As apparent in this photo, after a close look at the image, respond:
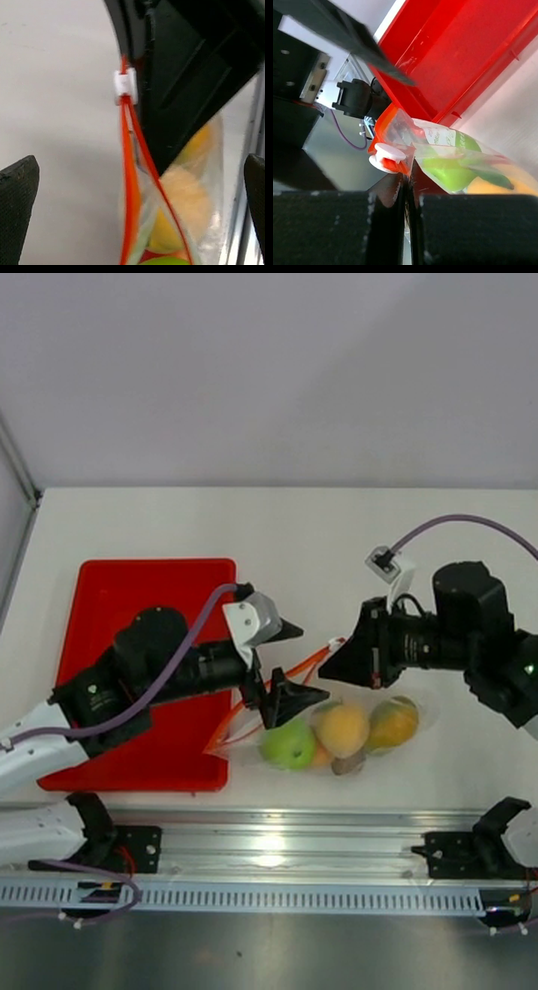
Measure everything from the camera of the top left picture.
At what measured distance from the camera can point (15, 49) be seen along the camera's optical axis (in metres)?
0.605

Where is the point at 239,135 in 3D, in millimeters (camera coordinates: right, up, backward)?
(161, -4, -513)

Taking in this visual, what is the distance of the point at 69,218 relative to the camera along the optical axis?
44.3 centimetres

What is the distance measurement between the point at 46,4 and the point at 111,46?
0.575 feet

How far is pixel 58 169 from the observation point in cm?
48.1

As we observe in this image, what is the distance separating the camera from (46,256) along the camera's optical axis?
1.375ft

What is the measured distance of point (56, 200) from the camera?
45.8 cm

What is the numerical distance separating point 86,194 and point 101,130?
10.2cm

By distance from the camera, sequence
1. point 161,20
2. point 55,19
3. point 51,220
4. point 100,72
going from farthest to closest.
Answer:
1. point 55,19
2. point 100,72
3. point 51,220
4. point 161,20

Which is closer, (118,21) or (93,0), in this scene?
(118,21)

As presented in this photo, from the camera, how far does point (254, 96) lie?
0.553 m

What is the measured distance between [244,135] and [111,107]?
20.8 cm

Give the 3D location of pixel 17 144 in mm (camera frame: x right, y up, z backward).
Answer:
(-166, -17, -503)

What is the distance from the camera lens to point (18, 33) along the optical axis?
628 millimetres

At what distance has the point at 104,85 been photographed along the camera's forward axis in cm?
56.3

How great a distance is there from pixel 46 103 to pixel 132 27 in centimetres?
41.5

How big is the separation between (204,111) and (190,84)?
0.052 feet

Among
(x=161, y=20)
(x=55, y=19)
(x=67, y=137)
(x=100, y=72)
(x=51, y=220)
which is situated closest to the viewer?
(x=161, y=20)

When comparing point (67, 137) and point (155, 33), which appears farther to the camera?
point (67, 137)

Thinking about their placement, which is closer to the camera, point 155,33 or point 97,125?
point 155,33

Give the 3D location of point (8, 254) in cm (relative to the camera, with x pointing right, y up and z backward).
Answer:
(-4.3, -4.2, -12.1)

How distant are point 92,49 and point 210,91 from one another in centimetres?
47.5

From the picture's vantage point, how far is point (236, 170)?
1.582 ft
